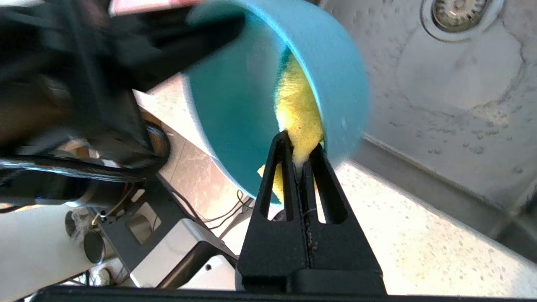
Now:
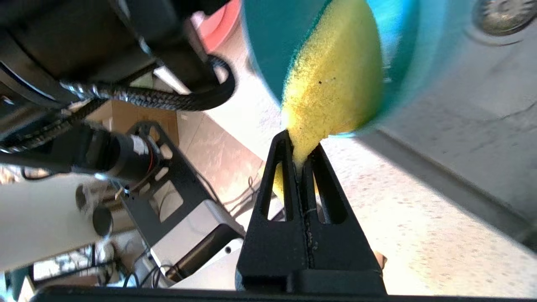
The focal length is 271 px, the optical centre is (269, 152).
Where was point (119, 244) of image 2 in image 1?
[114, 269]
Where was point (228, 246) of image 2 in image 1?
[208, 264]
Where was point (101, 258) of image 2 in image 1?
[97, 284]
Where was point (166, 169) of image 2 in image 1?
[142, 191]
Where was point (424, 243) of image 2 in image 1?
[397, 245]
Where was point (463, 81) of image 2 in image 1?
[430, 78]
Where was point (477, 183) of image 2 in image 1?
[453, 178]
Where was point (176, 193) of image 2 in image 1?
[154, 213]
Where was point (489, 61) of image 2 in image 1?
[451, 56]
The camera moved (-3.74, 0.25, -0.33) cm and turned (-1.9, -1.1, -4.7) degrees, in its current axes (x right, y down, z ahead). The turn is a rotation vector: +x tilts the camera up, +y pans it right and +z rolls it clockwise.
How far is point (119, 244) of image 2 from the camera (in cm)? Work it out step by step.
Same point in image 1: (114, 269)
Lens distortion: small
Corrected for the turn = (114, 269) rotated by (1.9, 1.1, 4.7) degrees = (114, 245)
Parallax in x = 114 - 119 = -5 px, too small to triangulate
Depth ≈ 209.4 cm
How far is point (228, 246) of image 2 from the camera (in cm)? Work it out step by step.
Same point in image 1: (208, 264)
Lens distortion: small
Corrected for the turn = (208, 264) rotated by (1.9, 1.1, 4.7) degrees = (206, 248)
Parallax in x = 206 - 228 = -22 px
Pixels from centre = 206 - 269 = -63 px
Depth = (focal length * move right - pixels from centre * move ahead) / parallax = (271 * (-3.74) - (-63) * (-0.33)) / (-22) = (-1013.54 - 20.79) / (-22) = -1034.33 / (-22) = 47.0 cm
